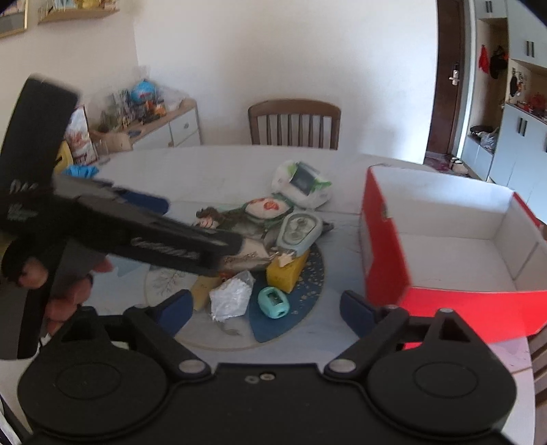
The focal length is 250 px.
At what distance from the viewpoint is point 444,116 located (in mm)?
2250

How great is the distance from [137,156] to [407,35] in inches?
51.57

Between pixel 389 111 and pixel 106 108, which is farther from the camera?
pixel 389 111

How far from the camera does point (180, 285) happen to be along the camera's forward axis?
31.4 cm

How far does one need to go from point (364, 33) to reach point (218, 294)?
128.9 centimetres

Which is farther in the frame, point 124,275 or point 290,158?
point 290,158

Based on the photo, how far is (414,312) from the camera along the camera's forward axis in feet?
0.57

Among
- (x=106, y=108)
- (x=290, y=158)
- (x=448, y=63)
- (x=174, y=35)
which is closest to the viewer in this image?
(x=290, y=158)

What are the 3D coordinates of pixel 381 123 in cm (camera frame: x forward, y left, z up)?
(115.0, -58.9, 57.5)

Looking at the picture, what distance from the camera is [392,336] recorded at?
0.07 metres

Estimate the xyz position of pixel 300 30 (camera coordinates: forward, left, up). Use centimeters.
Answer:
(92.6, -15.3, 96.9)

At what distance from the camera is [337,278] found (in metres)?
0.31

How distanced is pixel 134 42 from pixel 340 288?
1612 millimetres

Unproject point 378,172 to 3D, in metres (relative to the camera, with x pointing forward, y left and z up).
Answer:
(0.318, -0.150, 0.083)

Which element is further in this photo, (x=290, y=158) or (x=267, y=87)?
(x=267, y=87)

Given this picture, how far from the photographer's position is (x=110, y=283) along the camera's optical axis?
316 mm

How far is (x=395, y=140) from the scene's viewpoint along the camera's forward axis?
1189 millimetres

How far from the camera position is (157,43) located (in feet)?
3.37

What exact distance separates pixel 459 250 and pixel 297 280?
0.27 meters

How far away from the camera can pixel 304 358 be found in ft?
0.76

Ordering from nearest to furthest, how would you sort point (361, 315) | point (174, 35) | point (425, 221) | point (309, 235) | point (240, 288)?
1. point (361, 315)
2. point (240, 288)
3. point (309, 235)
4. point (425, 221)
5. point (174, 35)

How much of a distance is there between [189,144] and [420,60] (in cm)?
129.1

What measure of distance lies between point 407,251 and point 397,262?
176 millimetres
